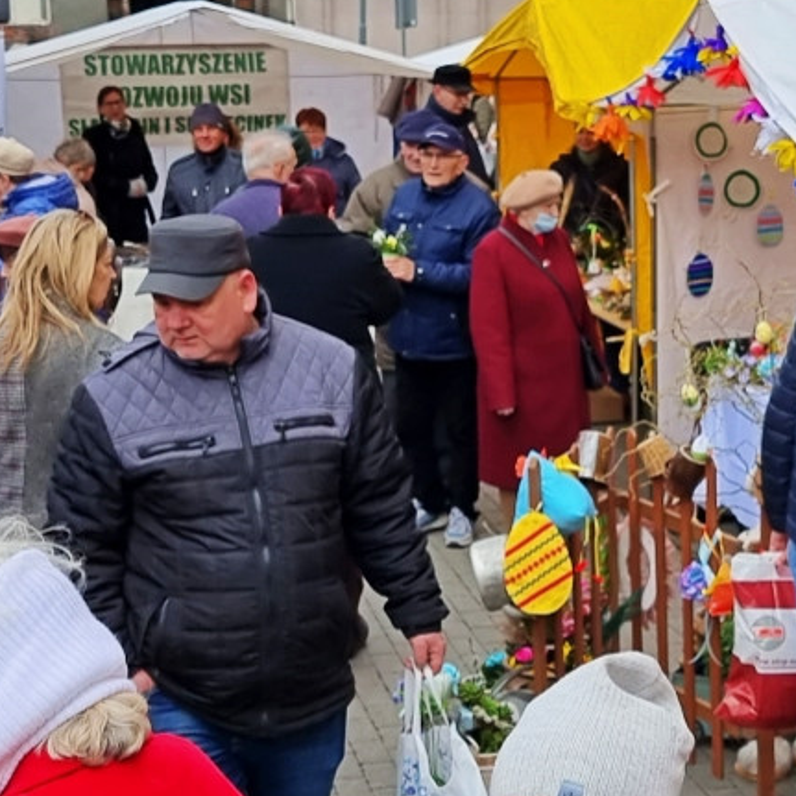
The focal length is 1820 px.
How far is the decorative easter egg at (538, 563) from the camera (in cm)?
577.7
